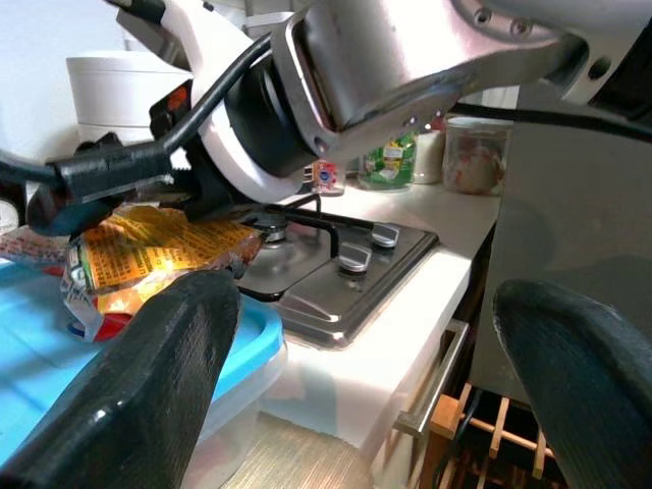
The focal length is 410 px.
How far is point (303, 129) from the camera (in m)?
0.155
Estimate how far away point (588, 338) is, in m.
0.069
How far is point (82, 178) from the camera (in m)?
0.124
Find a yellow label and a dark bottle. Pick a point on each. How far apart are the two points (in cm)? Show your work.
Yellow label: pixel (144, 239), depth ≈ 18.8 cm
Dark bottle: pixel (7, 204), depth ≈ 45.0 cm
Gap in the image plane ≈ 27.3 cm
Depth gap = 45.0 − 18.8 = 26.2 cm
Total distance = √(gap in the image plane² + depth gap²) = √(27.3² + 26.2²) = 37.8 cm
